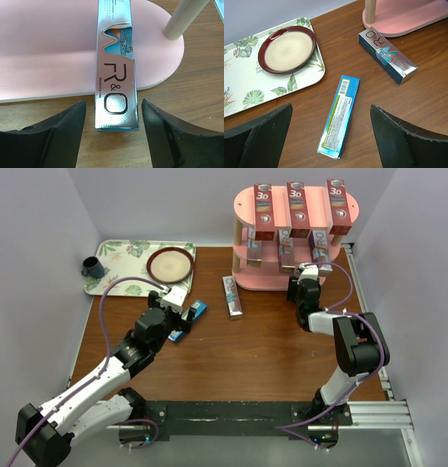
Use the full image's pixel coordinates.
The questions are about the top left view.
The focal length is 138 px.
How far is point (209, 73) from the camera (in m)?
0.250
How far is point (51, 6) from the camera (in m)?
0.234
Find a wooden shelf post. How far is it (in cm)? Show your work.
Pixel: (181, 17)
Endpoints: (175, 9), (191, 22)
Span in the image = √((191 − 175)² + (22 − 9)²) = 21 px
Physical span ≈ 2.9 cm
Distance = focal length × physical span ÷ span in the image = 138 × 2.9 ÷ 21 = 19.1 cm
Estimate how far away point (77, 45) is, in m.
0.213
